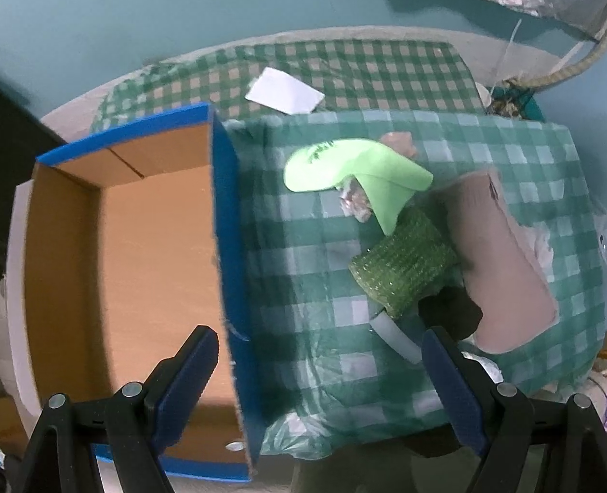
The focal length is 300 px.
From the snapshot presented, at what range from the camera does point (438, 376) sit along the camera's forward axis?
0.09m

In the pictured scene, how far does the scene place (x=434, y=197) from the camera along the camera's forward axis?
31.9cm

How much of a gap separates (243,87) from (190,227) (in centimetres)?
58.8

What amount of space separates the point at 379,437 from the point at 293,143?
0.35 metres

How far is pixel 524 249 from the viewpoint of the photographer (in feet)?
0.85

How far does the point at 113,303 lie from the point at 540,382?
560 mm

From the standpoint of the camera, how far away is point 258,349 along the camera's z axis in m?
0.29

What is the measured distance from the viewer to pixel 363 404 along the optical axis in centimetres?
27.8

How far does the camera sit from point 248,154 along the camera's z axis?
0.33m

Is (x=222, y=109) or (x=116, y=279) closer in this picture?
(x=116, y=279)

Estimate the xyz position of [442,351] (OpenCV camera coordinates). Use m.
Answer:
(0.048, 0.037, 0.091)

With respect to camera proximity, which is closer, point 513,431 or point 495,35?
point 513,431

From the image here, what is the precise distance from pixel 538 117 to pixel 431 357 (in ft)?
5.09

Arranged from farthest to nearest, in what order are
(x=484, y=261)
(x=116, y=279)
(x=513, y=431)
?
(x=116, y=279), (x=484, y=261), (x=513, y=431)

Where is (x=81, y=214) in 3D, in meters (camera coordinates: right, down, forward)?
(-0.289, -0.041, 0.302)

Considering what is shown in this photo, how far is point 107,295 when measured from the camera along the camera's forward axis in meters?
0.30

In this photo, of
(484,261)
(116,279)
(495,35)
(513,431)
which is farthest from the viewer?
(495,35)

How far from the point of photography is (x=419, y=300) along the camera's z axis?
291 mm

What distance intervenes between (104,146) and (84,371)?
258 mm

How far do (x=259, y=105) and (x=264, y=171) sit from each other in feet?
1.61

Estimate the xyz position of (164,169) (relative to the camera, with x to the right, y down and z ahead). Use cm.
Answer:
(-16.6, -9.1, 31.5)

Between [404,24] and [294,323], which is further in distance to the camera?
[404,24]

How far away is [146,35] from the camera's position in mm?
575
